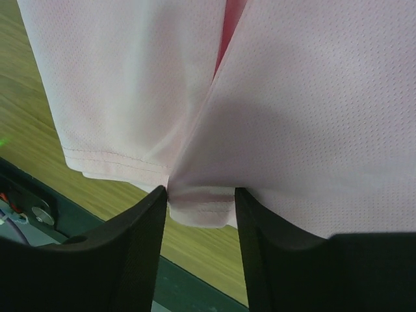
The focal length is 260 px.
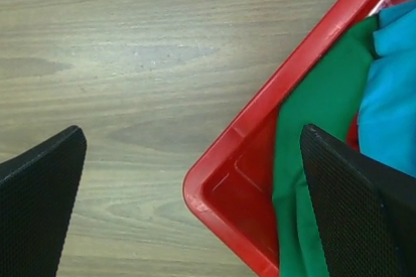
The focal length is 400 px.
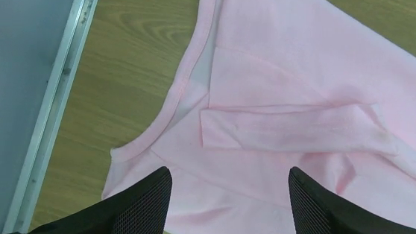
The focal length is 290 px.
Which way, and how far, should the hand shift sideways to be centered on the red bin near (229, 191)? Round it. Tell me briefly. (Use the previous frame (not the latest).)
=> About 2cm right, I think.
